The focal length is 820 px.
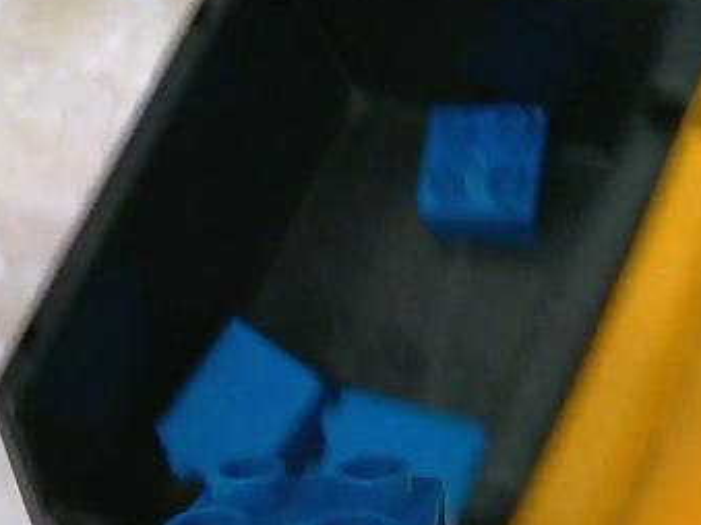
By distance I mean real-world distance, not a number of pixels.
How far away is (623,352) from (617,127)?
94mm

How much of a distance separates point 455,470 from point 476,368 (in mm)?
46

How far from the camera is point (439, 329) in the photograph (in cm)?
23.5

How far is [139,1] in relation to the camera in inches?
12.89

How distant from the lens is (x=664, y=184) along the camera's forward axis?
15.2cm

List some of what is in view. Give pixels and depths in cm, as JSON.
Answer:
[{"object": "black bin", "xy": [141, 263], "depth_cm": 20.4}]

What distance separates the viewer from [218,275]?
235 millimetres

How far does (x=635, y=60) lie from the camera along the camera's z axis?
0.616 feet

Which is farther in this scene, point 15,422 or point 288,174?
point 288,174

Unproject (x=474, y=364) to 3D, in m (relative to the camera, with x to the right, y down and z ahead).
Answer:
(0.034, 0.029, 0.229)

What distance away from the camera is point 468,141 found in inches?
9.10

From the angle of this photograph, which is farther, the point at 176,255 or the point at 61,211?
the point at 61,211

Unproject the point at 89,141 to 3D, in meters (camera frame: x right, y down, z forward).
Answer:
(-0.101, -0.047, 0.310)

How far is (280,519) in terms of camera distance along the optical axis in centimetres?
9.8

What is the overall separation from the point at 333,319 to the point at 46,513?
98 millimetres

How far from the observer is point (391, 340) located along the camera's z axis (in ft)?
0.784

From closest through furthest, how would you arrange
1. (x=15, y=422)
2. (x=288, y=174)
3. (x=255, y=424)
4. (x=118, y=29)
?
(x=15, y=422) → (x=255, y=424) → (x=288, y=174) → (x=118, y=29)

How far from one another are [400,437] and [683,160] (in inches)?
3.46
